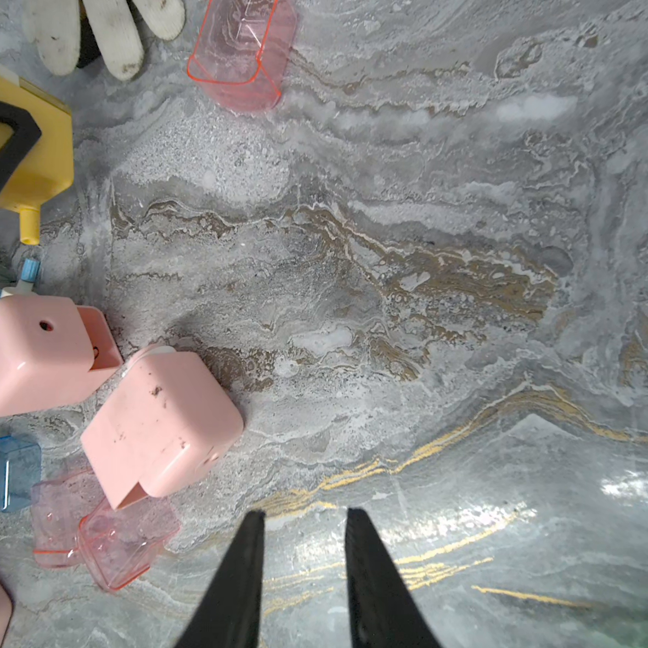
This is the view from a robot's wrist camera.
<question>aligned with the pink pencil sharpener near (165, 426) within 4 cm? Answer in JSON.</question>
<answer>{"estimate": false}</answer>
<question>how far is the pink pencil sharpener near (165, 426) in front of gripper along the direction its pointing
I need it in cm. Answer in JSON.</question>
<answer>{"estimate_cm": 9}</answer>
